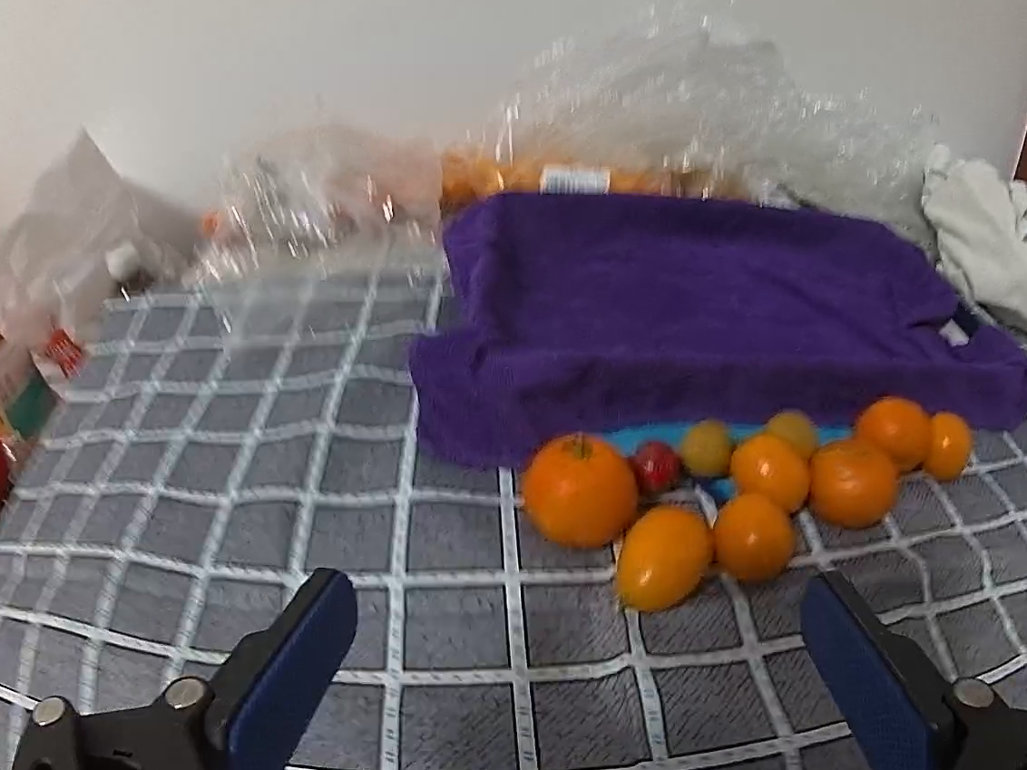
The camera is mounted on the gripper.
Is the white cloth at column 988, row 220 or the bigger orange at column 580, row 491 the nearer one?
Should be the bigger orange.

From this vantage point, how far off is the purple towel at column 605, row 310? (in inches) No need to be exact.
It's 13 inches away.

What is the Euclidean distance between the white cloth at column 988, row 220 and the bigger orange at column 580, row 491? (in inches) No need to be exact.
18 inches

